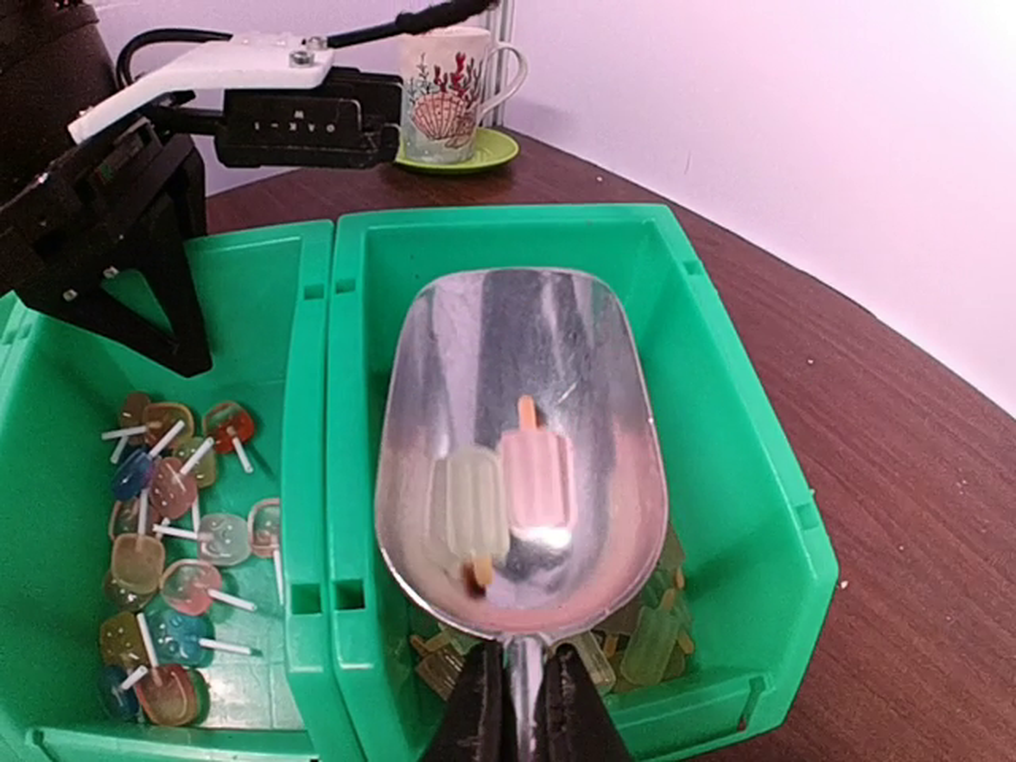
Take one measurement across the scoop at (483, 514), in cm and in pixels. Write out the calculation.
True size ≈ 5.7 cm
Edges: (375, 514), (667, 514)
Size in pixels = 667 − 375 = 292 px
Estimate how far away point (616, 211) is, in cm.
18.7
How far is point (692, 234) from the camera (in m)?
0.477
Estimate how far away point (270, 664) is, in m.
0.151
